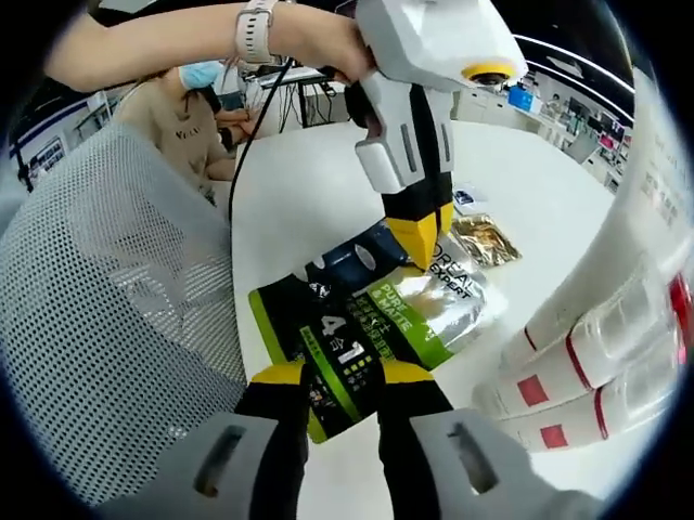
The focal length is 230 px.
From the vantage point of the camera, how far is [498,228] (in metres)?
0.201

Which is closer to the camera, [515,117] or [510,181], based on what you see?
[510,181]

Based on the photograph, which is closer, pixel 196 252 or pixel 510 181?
pixel 196 252

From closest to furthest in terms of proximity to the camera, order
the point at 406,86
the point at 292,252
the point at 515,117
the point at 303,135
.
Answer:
the point at 406,86 < the point at 292,252 < the point at 303,135 < the point at 515,117

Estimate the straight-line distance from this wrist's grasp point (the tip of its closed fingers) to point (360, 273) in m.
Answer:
0.059

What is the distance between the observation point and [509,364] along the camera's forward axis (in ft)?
0.338

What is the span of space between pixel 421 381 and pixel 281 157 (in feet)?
1.114

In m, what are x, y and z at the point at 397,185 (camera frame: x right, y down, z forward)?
(0.028, -0.039, 0.114)

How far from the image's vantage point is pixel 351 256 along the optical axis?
174 millimetres

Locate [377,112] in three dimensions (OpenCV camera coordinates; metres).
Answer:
(0.016, -0.071, 0.092)

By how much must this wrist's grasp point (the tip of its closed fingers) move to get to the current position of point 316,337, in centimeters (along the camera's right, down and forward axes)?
(-2.8, -0.8, 0.5)

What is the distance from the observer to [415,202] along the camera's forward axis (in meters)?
0.120

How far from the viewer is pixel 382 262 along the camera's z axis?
0.168 metres

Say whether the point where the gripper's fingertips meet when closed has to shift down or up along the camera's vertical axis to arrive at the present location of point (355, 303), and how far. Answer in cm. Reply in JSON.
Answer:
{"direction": "up", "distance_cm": 2.7}

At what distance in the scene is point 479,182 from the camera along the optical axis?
0.263m

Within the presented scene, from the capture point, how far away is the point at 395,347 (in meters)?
0.126

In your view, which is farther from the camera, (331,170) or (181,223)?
(331,170)

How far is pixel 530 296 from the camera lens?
145 mm

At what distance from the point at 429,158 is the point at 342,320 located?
0.115m

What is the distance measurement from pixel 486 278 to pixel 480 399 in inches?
3.52

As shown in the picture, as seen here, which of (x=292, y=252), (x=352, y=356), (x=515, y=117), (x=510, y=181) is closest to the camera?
(x=352, y=356)

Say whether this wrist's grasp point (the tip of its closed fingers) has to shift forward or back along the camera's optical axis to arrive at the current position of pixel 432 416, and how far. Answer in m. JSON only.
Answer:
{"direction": "back", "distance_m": 0.075}

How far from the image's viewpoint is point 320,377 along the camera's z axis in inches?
4.55

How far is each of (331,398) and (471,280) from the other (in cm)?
12.3

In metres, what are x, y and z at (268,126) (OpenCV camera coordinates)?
(-0.535, -0.945, 1.349)

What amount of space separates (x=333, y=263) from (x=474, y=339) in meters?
0.116

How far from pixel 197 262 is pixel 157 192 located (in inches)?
2.88
